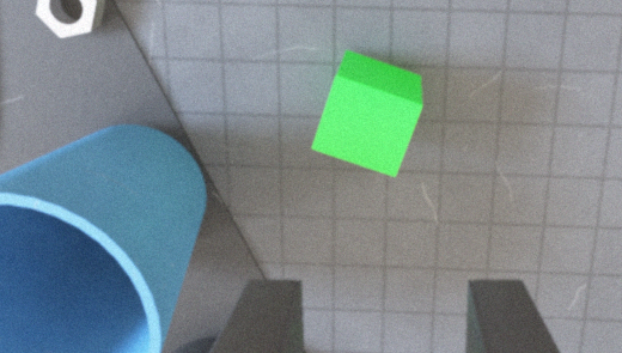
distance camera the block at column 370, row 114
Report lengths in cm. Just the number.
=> 25.3
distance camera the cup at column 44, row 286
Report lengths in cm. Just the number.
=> 28.7
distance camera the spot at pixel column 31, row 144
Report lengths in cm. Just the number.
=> 31.5
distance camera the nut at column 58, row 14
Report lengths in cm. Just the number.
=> 28.9
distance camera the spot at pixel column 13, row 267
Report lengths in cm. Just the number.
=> 27.9
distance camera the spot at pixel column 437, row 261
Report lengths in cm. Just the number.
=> 31.4
